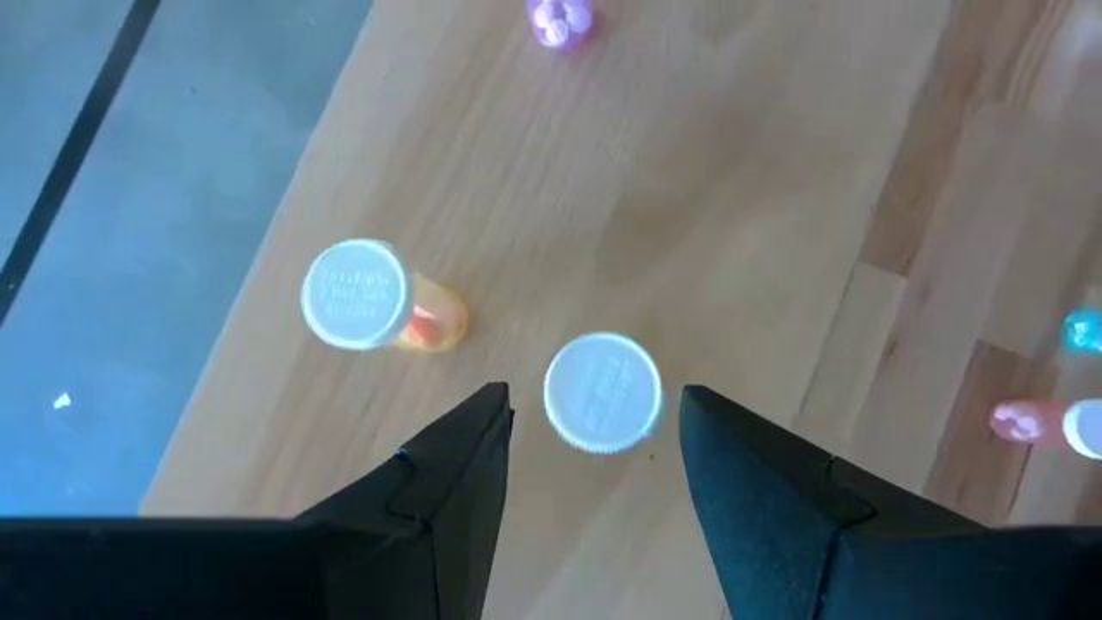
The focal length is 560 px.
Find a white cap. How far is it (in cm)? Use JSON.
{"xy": [603, 381], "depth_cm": 12.4}
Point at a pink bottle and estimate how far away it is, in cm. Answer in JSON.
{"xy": [1042, 422], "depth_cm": 29.3}
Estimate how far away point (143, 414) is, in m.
1.238
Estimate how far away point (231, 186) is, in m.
1.282
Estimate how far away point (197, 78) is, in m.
1.333
